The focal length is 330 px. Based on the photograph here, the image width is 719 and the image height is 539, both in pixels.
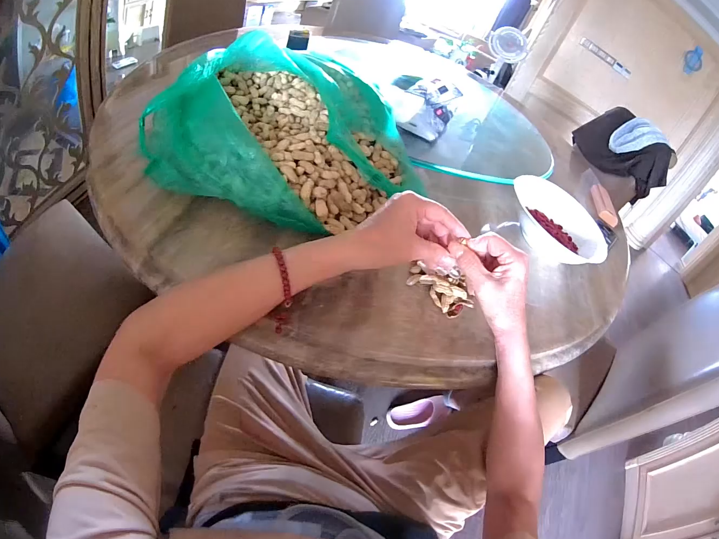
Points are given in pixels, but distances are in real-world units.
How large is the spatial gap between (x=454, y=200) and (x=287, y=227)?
0.909 feet

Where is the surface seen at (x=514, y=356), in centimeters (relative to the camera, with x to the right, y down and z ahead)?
(15.9, 9.1, 31.0)

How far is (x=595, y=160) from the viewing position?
105.8 cm

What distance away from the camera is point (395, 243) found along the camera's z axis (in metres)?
0.307

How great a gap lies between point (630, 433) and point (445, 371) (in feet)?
1.772

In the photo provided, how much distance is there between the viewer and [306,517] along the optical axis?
0.288 metres

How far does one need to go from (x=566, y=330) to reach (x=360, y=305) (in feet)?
0.986

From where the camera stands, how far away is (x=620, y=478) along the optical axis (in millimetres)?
914

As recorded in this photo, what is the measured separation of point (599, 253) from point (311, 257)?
470mm

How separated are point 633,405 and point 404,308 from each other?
64.1 centimetres

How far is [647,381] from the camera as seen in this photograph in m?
0.556

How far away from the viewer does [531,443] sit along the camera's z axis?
0.299 metres

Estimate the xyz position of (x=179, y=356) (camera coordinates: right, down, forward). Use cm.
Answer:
(-17.6, 8.1, 27.9)

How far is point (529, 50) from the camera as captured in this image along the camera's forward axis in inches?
72.77

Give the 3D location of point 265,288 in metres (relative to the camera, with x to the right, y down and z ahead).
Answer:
(-0.087, 0.017, 0.300)

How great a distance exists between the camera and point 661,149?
811 mm

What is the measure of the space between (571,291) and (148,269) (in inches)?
23.81

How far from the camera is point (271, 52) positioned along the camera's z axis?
16.07 inches
